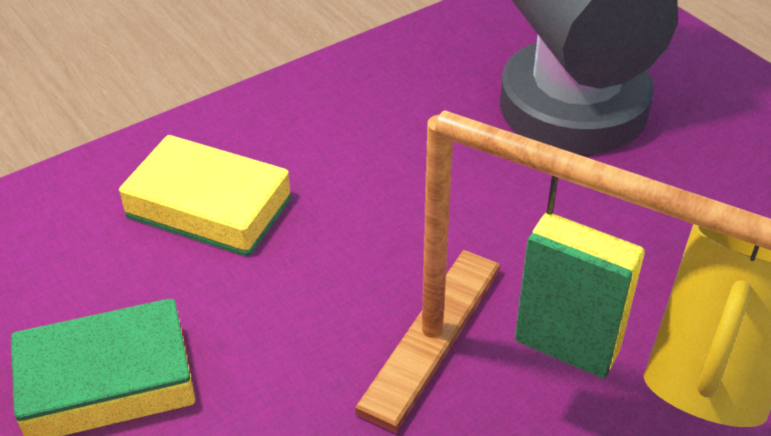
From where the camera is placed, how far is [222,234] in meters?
0.77

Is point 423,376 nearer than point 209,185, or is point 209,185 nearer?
point 423,376

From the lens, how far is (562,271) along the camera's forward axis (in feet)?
1.87

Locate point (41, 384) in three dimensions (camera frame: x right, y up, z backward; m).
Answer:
(-0.218, -0.106, -0.651)

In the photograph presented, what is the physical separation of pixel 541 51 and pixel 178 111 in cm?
31.6

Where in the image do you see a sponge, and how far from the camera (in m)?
(576,293), 0.575 m

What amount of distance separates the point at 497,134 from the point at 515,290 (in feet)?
0.70

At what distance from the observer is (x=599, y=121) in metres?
0.83

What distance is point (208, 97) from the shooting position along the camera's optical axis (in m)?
0.91

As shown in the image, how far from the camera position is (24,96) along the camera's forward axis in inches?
87.94

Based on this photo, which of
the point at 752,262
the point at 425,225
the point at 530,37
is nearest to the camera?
the point at 752,262

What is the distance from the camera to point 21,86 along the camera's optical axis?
2259mm

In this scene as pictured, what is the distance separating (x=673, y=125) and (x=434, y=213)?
0.35 m

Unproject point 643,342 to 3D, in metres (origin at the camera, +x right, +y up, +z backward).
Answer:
(0.178, -0.086, -0.712)

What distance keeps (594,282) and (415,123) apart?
354mm

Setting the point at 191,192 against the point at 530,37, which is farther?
the point at 530,37

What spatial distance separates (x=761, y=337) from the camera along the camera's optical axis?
21.23 inches

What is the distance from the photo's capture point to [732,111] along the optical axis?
0.89m
